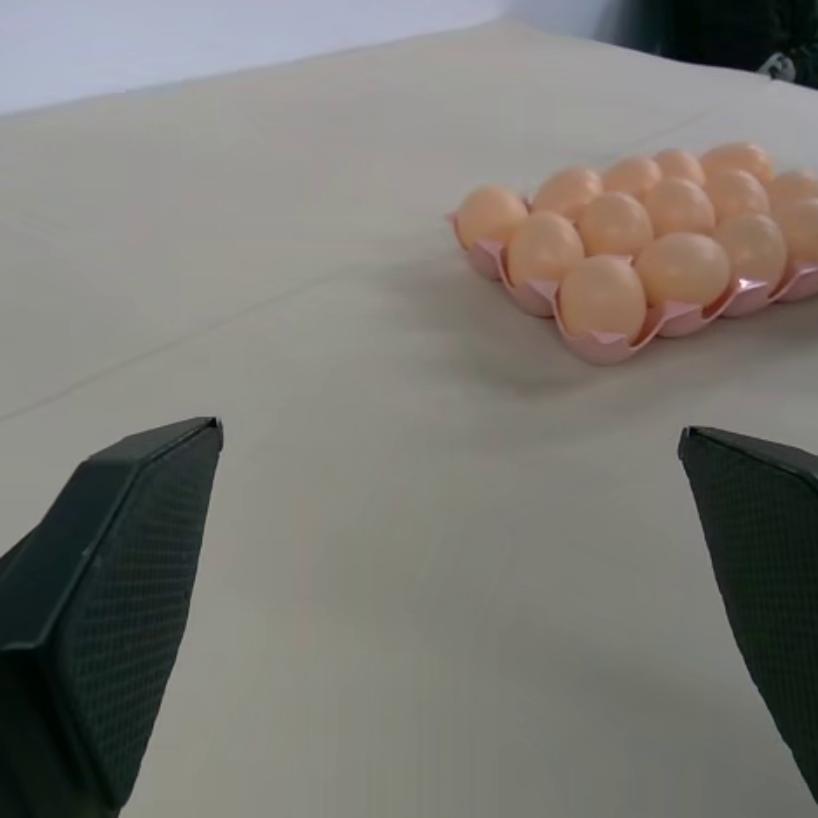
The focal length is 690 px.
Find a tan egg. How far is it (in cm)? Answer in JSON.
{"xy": [616, 225], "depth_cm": 33.1}
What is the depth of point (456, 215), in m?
0.35
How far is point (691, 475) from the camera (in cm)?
10.3
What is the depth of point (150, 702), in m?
0.07
